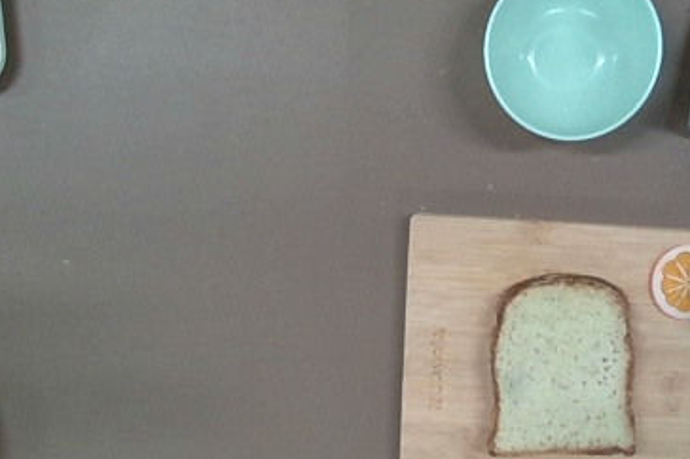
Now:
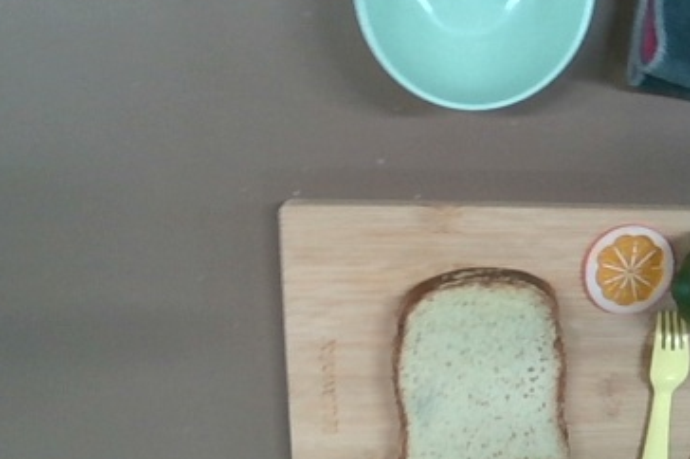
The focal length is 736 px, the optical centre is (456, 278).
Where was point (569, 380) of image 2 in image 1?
[636, 374]
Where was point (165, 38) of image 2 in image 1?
[337, 87]
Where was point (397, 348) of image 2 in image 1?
[495, 334]
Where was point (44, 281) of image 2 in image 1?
[223, 268]
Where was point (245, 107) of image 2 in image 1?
[390, 139]
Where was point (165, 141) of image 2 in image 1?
[328, 163]
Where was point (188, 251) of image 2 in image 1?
[335, 250]
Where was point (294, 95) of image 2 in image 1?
[428, 132]
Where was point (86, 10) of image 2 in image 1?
[282, 65]
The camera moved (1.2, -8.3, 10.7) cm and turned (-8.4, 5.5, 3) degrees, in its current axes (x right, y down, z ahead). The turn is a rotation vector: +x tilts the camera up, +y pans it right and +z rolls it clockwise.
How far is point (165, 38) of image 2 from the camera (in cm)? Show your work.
Same point in image 1: (337, 87)
Lens distortion: small
Corrected for the turn = (337, 87) rotated by (8.4, -5.5, -3) degrees = (241, -30)
Parallax in x = 241 - 165 = 76 px
Pixels from centre = 241 - 456 = -215 px
Depth = (focal length × move right - pixels from centre × move ahead) / parallax = (736 × 1.2 - (-215) × 10.7) / 76 = (883.2 - (-2300.5)) / 76 = 3183.7 / 76 = 41.9 cm
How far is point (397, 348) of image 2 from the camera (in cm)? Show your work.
Same point in image 1: (495, 334)
Lens distortion: small
Corrected for the turn = (495, 334) rotated by (8.4, -5.5, -3) degrees = (424, 226)
Parallax in y = 226 - 348 = -122 px
Pixels from centre = 226 - 278 = -52 px
Depth = (focal length × move down - pixels from centre × move ahead) / parallax = (736 × (-8.3) - (-52) × 10.7) / (-122) = (-6108.8 - (-556.4)) / (-122) = -5552.4 / (-122) = 45.5 cm
